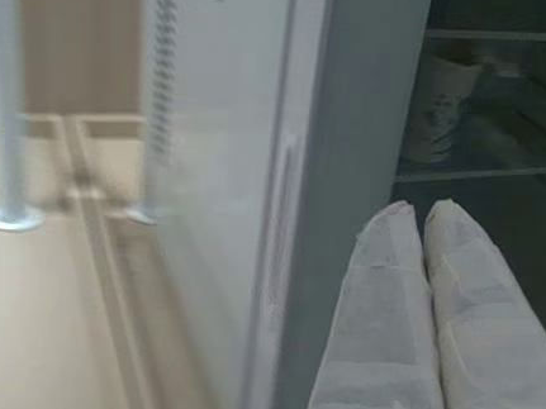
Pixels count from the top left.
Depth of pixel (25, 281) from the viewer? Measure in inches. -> 32.9 inches.
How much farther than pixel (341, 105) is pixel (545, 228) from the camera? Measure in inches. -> 11.8 inches.
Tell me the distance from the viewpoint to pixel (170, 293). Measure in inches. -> 32.4 inches.
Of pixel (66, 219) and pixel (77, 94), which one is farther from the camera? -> Pixel (77, 94).
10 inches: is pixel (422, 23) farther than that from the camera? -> Yep.
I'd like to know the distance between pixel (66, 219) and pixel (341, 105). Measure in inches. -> 20.6 inches.
